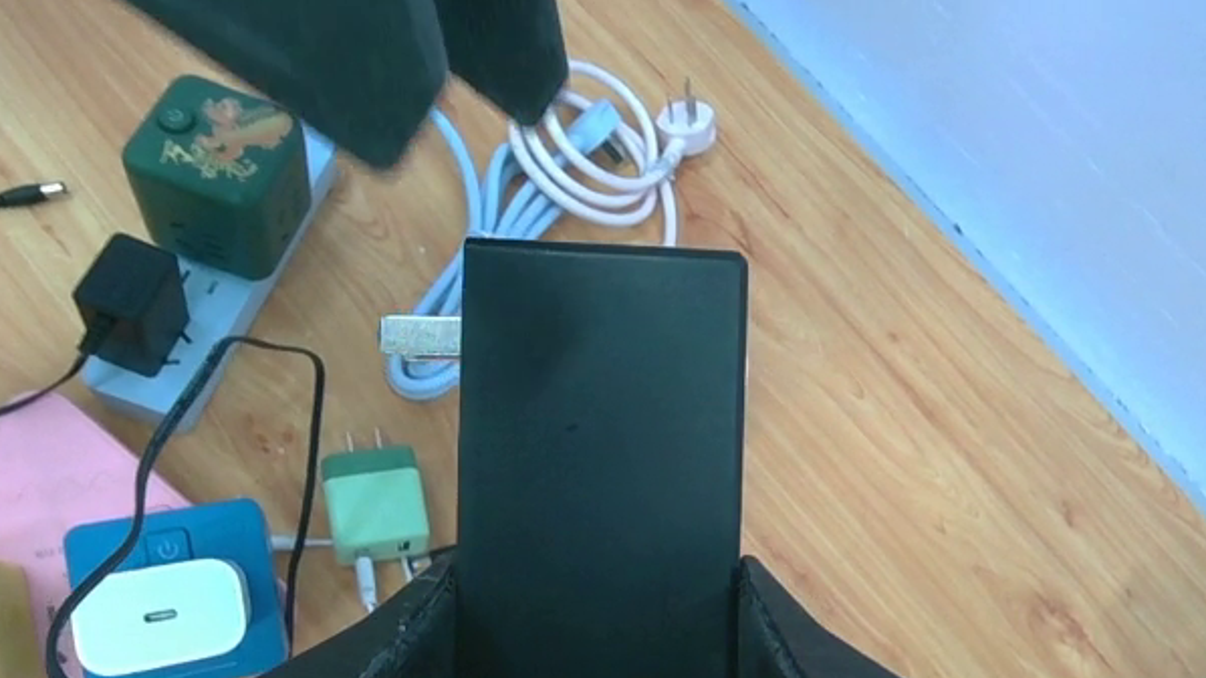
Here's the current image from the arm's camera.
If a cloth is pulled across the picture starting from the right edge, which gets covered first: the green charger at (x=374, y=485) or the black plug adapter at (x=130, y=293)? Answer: the green charger
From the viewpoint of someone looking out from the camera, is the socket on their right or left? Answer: left
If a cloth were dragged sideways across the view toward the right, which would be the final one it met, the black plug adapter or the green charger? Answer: the green charger
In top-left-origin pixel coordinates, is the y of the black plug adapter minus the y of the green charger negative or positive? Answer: negative
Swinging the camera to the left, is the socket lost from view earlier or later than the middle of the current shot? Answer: later
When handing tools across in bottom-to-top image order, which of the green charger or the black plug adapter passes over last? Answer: the black plug adapter
